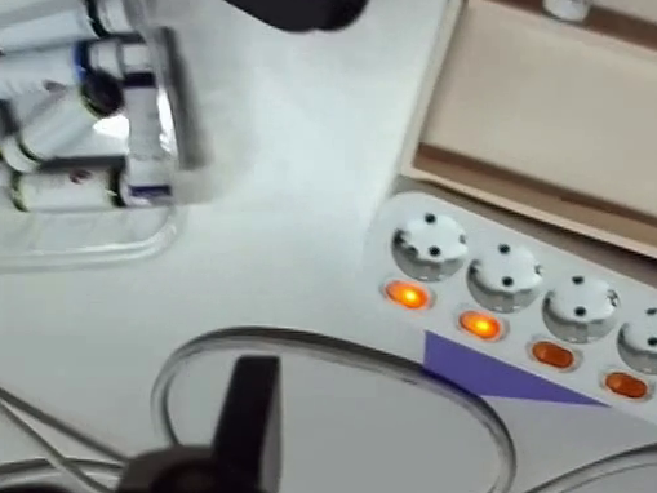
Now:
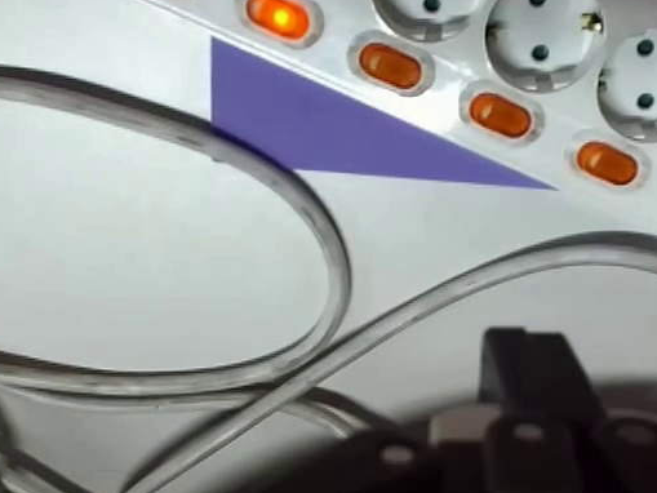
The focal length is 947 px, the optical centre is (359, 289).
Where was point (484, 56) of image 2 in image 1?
[616, 349]
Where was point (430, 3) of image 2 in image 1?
[579, 311]
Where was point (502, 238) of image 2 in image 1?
[623, 442]
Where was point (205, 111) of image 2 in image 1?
[419, 358]
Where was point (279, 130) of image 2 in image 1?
[470, 372]
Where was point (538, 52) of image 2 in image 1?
[652, 340]
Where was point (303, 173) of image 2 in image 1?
[486, 398]
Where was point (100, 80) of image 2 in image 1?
[349, 339]
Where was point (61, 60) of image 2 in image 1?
[324, 326]
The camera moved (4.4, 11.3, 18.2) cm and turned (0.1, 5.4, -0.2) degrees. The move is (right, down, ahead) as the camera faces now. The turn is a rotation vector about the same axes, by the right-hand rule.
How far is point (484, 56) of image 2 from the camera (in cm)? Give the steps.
Match in image 1: (616, 349)
Lens distortion: small
With the camera's turn undone = (616, 349) rotated by (-0.1, -5.4, 0.2) degrees = (522, 350)
Disparity in y = 350 - 56 = 294 px
Pixels from centre = 350 - 289 = 61 px
Depth = (focal length × move down - pixels from centre × move ahead) / disparity = (947 × 11.3 - 61 × 18.2) / 294 = (10701.1 - 1110.2) / 294 = 9590.9 / 294 = 32.6 cm
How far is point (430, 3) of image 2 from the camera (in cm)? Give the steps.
Match in image 1: (579, 311)
Lens distortion: small
With the camera's turn undone = (579, 311) rotated by (-0.1, -5.4, 0.2) degrees = (487, 313)
Disparity in y = 313 - 3 = 310 px
Pixels from centre = 313 - 289 = 24 px
Depth = (focal length × move down - pixels from centre × move ahead) / disparity = (947 × 11.3 - 24 × 18.2) / 310 = (10701.1 - 436.8) / 310 = 10264.3 / 310 = 33.1 cm
